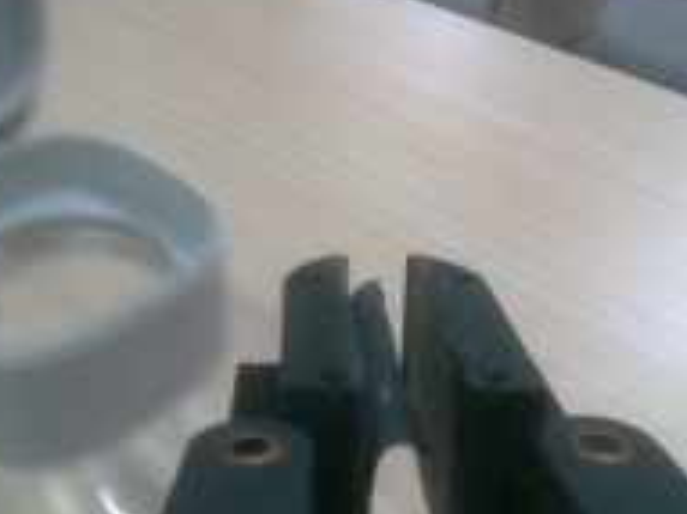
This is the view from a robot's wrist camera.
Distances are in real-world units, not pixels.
Euclidean distance point (422, 170) to point (490, 501): 0.336m
point (490, 501) distance to camera: 0.074m
nearest pick (point (422, 170), point (498, 52)): Point (422, 170)
sensor-to-point (127, 264) distance: 0.327m
point (318, 34) camera depth: 0.526m
deeper of point (55, 152) and point (181, 296): Point (55, 152)
dist point (181, 296) to point (498, 52): 0.411m
